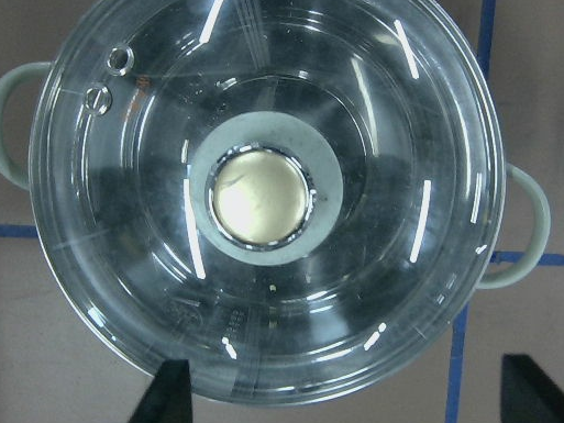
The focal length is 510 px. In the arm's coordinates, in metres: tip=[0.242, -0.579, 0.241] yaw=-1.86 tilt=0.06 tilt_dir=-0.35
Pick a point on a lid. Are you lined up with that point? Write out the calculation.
Lid: pixel (266, 171)
Spot straight below the gripper: (322, 246)
Gap right in the image: about -0.026 m
Gap up in the image: about 0.062 m
Image right, in the arm's axes = (cos(yaw), sin(yaw)) = (cos(-1.86), sin(-1.86)) = (-0.285, -0.958)
Image up, in the arm's axes = (-sin(yaw), cos(yaw)) = (0.958, -0.285)
Move = gap right * image right + gap up * image up = -0.026 * (-0.285, -0.958) + 0.062 * (0.958, -0.285) = (0.067, 0.007) m
Target = tip + move = (0.242, -0.579) + (0.067, 0.007) = (0.309, -0.572) m
Length of the move = sqrt(0.067^2 + 0.007^2) = 0.067 m
Lined up (within 0.02 m)? 0.067 >= 0.02, so no
